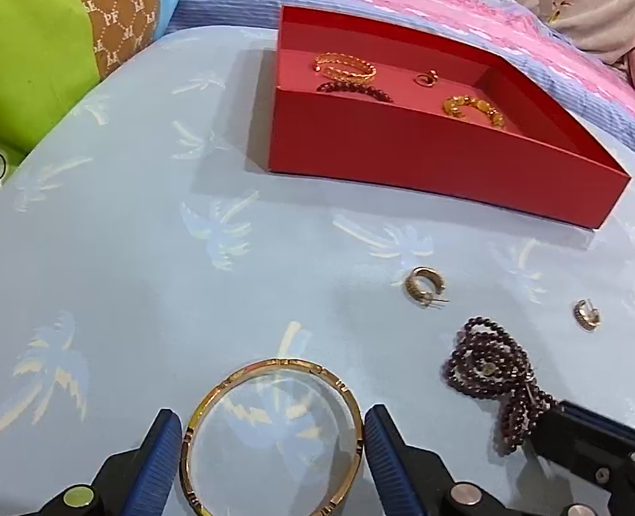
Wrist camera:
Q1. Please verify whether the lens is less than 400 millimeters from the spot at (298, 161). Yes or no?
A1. Yes.

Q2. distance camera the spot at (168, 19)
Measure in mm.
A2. 430

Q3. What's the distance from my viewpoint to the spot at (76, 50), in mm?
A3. 254

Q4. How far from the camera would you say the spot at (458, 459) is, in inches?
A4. 5.1

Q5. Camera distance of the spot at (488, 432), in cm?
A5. 13.9

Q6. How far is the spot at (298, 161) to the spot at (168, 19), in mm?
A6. 368

